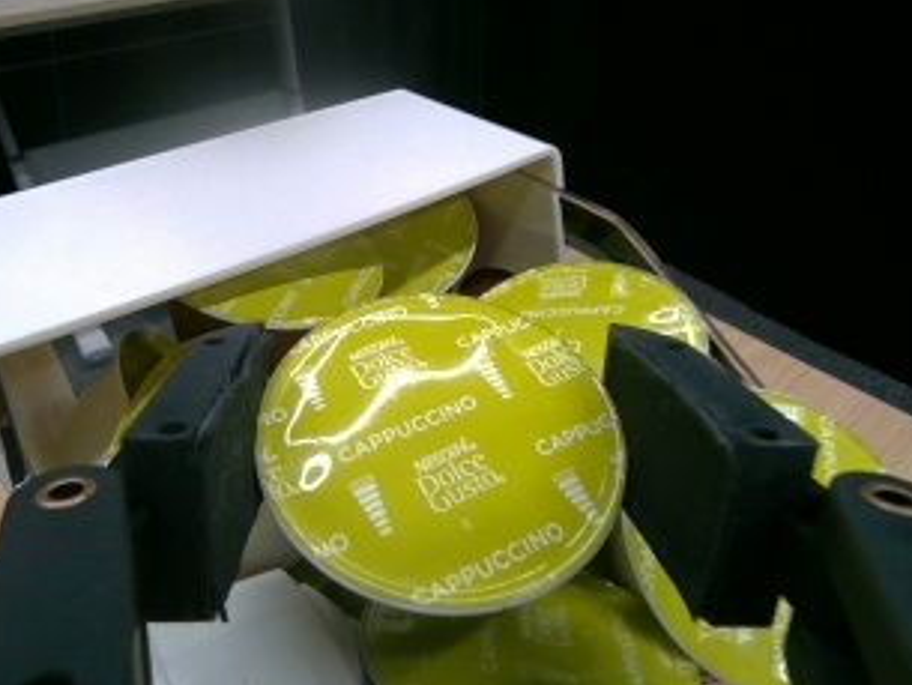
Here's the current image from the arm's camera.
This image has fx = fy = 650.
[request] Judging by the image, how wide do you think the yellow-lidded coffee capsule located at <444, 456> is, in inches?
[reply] about 1.9 inches
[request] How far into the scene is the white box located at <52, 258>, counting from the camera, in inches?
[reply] about 5.0 inches
